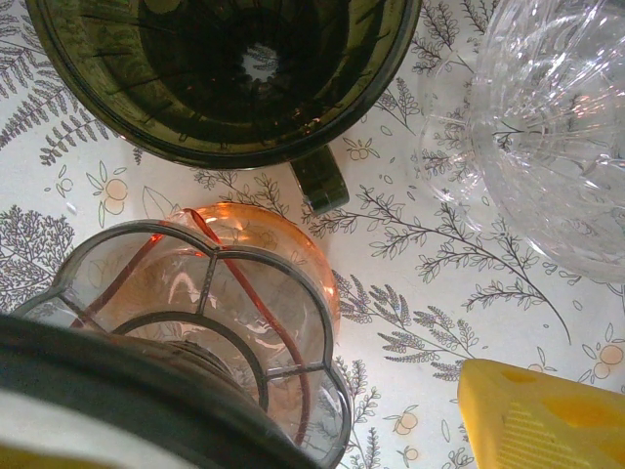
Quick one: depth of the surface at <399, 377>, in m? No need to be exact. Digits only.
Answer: 0.20
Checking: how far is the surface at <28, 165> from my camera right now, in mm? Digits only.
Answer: 184
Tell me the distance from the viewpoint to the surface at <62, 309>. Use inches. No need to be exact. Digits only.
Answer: 4
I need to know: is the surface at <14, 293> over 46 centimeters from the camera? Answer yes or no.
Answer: no
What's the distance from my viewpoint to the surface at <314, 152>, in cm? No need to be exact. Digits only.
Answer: 11
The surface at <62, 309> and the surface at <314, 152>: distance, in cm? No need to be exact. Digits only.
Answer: 8
